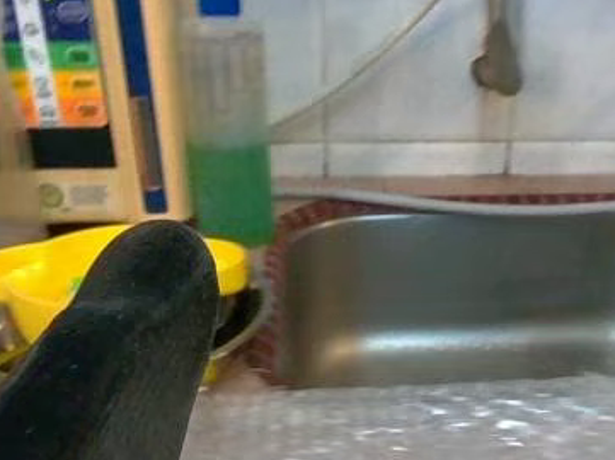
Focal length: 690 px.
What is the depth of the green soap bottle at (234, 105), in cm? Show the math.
True span ≈ 5.6 cm
Opposite edges: (189, 108), (266, 103)
Span in the image = sqrt((266 - 189)^2 + (108 - 103)^2) = 77 px
Distance from the camera = focal length * true span / span in the image = 690 * 5.6 / 77 = 50.2 cm
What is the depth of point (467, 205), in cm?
64.5
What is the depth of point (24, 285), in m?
0.376
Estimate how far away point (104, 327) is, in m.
0.071
